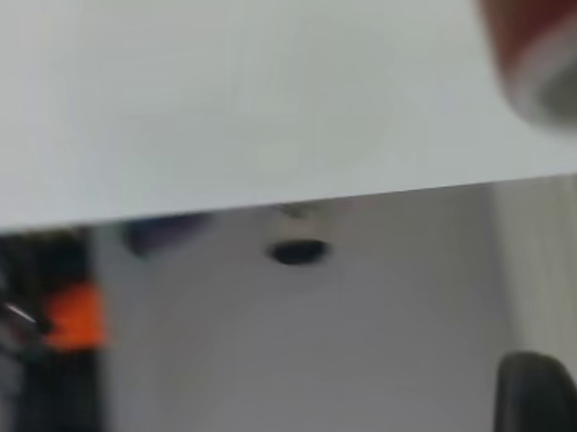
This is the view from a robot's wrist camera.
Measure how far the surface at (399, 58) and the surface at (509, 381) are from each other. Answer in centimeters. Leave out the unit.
26.3
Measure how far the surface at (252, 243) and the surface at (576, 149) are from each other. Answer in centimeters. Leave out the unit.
85.9
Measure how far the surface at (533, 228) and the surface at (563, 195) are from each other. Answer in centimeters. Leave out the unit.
6.2
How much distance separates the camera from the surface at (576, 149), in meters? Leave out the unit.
0.518
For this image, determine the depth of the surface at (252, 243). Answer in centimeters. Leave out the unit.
134.9
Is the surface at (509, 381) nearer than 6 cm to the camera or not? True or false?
false
